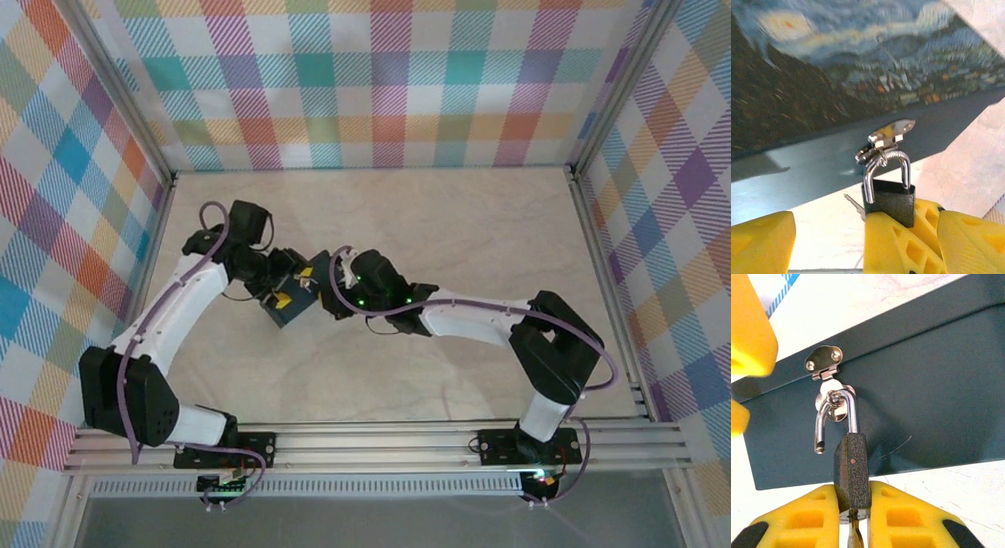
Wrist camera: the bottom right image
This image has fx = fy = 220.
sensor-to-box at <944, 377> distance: 3.7 in
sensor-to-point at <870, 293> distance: 13.3 in
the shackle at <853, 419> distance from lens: 3.7 in
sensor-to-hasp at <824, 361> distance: 4.5 in
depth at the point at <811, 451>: 4.8 in
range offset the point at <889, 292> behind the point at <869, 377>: 8.4 in
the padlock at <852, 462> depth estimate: 3.2 in
